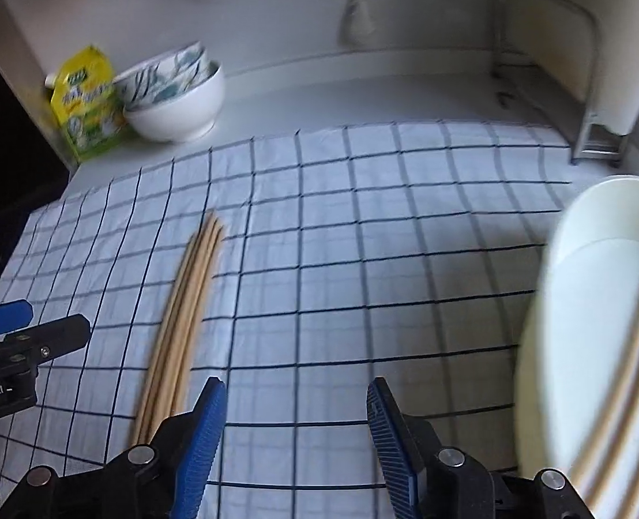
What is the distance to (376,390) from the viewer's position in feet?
0.348

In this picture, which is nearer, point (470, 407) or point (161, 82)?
point (470, 407)

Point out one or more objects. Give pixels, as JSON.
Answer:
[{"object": "plate", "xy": [554, 271]}]

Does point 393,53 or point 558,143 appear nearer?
point 558,143

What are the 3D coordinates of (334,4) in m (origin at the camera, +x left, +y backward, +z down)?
(-0.025, -0.379, -0.339)

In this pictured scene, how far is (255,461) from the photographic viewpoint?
0.607ft

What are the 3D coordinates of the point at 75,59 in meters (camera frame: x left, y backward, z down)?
(0.355, -0.381, -0.322)

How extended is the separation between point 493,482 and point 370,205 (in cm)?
25.1

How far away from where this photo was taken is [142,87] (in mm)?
327

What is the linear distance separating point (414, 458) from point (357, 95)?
44.3 centimetres

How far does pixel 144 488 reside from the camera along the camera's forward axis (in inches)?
2.35

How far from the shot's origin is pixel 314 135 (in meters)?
0.331

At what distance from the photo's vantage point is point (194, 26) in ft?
1.269

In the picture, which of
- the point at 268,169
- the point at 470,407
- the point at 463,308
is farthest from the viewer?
the point at 268,169

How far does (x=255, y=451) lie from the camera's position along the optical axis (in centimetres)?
18.9

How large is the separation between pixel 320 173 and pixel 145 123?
0.738 feet

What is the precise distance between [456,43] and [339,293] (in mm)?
417

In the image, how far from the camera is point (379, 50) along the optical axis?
42.8 centimetres
